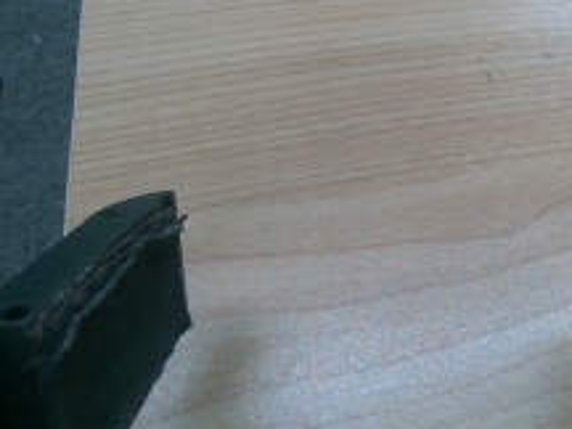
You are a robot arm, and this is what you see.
From the camera's point of view, which is nearer: pixel x=409, y=210 or pixel x=120, y=332?
=> pixel x=120, y=332
From the camera's point of view, which is nearer: pixel x=507, y=109 or pixel x=109, y=266?
=> pixel x=109, y=266
From the camera's point of view, which is nearer: pixel x=33, y=86 or pixel x=152, y=255?
=> pixel x=152, y=255
